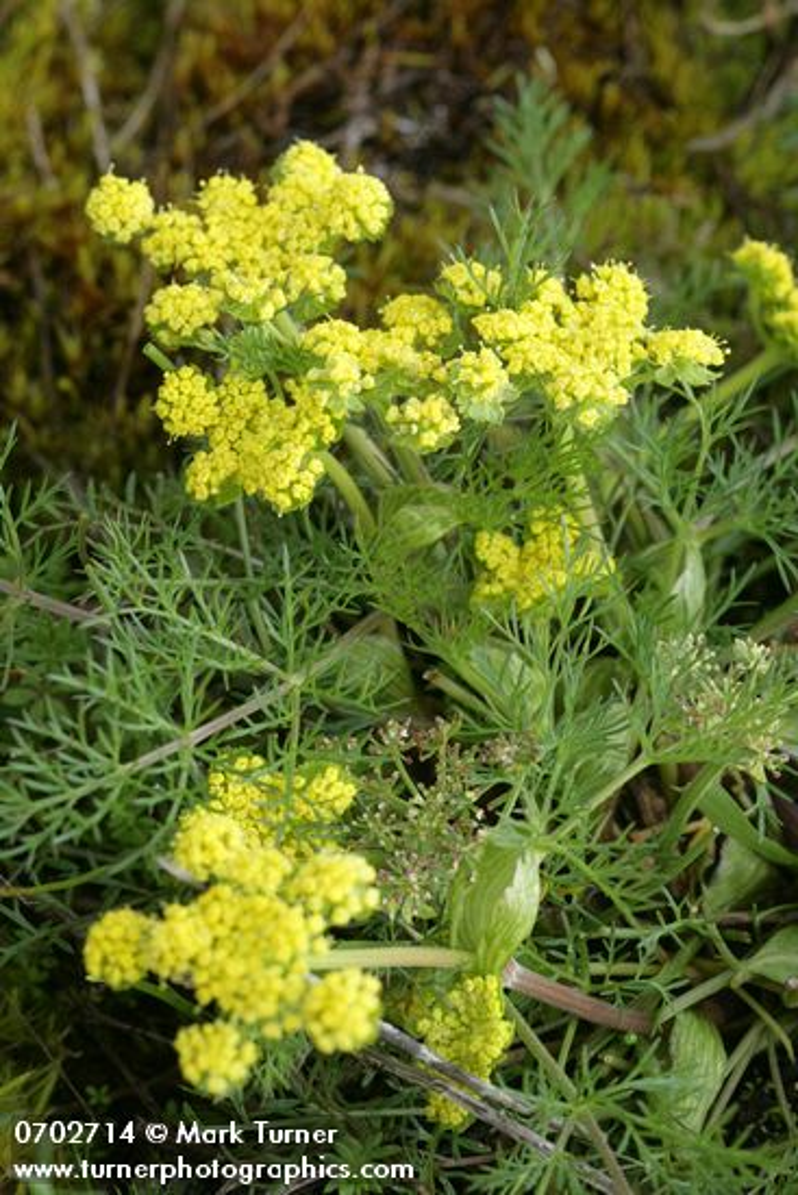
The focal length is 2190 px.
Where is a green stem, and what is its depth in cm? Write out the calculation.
Pixel: (392, 957)
Endpoints: (309, 961), (472, 957)
Size in the image = √((472 − 309)² + (961 − 957)²) = 163 px
True size ≈ 2.7 cm
Distance = focal length × true size / size in the image = 2190 × 2.7 / 163 = 36.3 cm
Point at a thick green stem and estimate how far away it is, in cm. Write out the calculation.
Pixel: (509, 980)
Endpoints: (314, 959), (649, 1020)
Size in the image = √((649 − 314)² + (1020 − 959)²) = 341 px
True size ≈ 6.1 cm
Distance = focal length × true size / size in the image = 2190 × 6.1 / 341 = 39.2 cm
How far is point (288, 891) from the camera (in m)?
0.339
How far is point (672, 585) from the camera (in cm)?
42.7
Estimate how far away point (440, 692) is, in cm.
44.2
